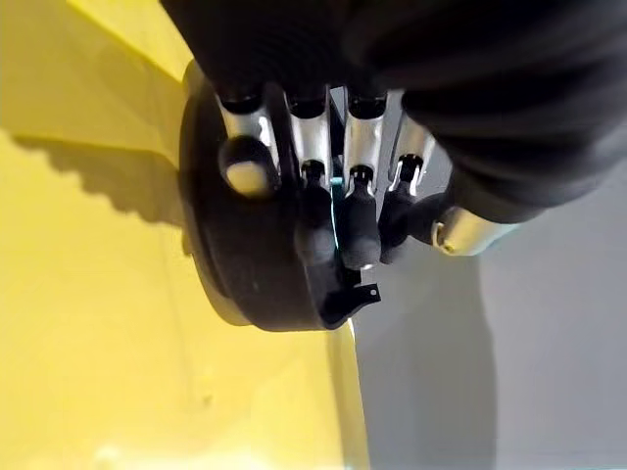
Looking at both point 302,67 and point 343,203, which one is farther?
point 343,203

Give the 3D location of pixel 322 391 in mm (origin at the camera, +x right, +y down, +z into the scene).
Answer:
(4, 156, 345)

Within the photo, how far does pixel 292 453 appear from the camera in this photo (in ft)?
0.887

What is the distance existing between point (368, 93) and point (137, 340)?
155 mm

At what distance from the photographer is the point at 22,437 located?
0.110 meters

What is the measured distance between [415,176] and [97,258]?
185 mm

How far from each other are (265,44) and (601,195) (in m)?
0.901

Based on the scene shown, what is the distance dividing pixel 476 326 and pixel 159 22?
81.4 centimetres

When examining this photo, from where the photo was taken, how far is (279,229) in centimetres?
18.3

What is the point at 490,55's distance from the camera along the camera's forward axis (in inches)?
2.37

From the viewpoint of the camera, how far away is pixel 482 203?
0.127 m

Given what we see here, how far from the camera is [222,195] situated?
19.0 centimetres

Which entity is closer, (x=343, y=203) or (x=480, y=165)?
(x=480, y=165)

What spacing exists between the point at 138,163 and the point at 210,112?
0.179 ft

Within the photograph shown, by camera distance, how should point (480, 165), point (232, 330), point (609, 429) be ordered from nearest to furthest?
point (480, 165)
point (232, 330)
point (609, 429)

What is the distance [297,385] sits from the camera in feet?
0.963

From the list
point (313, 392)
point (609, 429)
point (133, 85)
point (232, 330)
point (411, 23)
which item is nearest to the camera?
point (411, 23)

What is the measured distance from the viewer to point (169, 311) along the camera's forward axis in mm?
174

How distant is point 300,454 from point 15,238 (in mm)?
272

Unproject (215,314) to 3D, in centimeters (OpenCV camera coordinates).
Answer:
(-6.9, 4.2, 20.5)

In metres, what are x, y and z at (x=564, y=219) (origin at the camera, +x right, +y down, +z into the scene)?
(0.569, -0.076, 0.711)

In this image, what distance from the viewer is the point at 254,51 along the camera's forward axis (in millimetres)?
69

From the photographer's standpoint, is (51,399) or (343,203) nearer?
(51,399)
